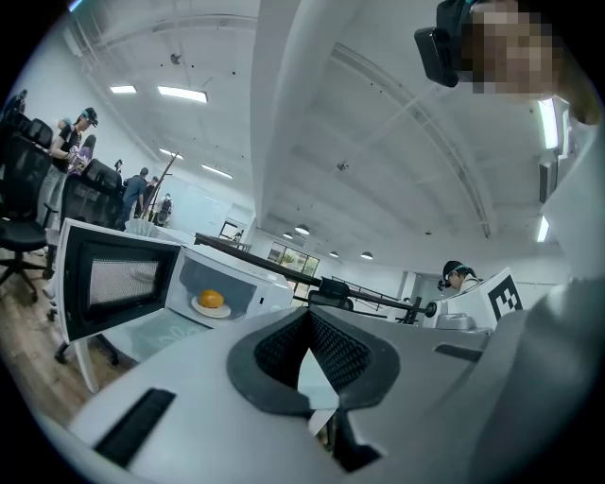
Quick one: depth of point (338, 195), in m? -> 4.0
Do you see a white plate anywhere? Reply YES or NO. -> YES
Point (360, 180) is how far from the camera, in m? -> 3.2
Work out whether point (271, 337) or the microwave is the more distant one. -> microwave
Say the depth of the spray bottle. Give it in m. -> no spray bottle in this image
